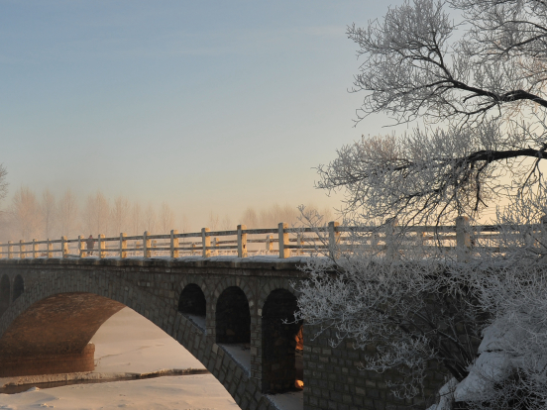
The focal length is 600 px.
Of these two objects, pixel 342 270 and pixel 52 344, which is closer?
pixel 342 270

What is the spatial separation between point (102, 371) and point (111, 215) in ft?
156

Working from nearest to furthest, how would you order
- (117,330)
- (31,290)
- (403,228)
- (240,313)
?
1. (403,228)
2. (240,313)
3. (31,290)
4. (117,330)

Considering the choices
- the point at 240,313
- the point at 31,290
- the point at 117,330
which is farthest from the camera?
the point at 117,330

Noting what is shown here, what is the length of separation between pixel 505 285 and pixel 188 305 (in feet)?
35.4

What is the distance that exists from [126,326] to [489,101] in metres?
40.7

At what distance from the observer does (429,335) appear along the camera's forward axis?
33.2 ft

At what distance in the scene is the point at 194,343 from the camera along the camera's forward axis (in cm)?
1640

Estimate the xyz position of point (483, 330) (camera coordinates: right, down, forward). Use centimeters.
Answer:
(308, 188, 953)

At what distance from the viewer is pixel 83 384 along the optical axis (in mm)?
26106

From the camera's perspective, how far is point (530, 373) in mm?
7810

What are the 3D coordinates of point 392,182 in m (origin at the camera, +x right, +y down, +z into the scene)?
(2.15, -0.41, 11.43)

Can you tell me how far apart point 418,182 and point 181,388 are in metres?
17.3

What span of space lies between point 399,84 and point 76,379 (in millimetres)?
24452

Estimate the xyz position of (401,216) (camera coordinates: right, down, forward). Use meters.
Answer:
(2.31, 0.21, 11.50)

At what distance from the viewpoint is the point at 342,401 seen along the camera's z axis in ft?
38.9

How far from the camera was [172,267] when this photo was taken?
56.0ft

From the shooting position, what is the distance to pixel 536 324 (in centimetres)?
761

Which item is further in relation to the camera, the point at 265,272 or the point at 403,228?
the point at 265,272

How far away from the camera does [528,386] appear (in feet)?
25.8

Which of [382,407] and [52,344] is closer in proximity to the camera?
[382,407]

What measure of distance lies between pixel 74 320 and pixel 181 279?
15.7 m

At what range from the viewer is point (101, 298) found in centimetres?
2741
